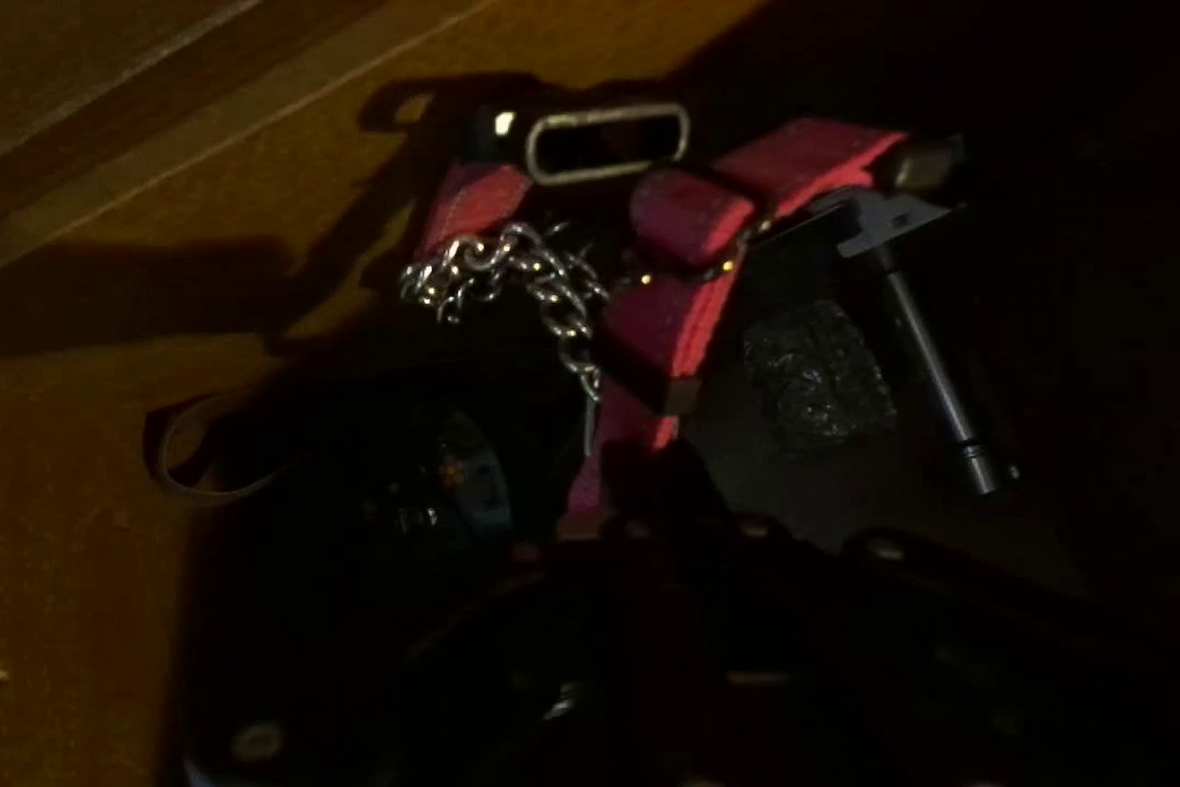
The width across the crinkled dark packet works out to 0.061 metres.
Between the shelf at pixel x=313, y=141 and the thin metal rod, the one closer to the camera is the shelf.
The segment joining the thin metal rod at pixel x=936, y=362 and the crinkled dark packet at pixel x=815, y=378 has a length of 0.059 metres.
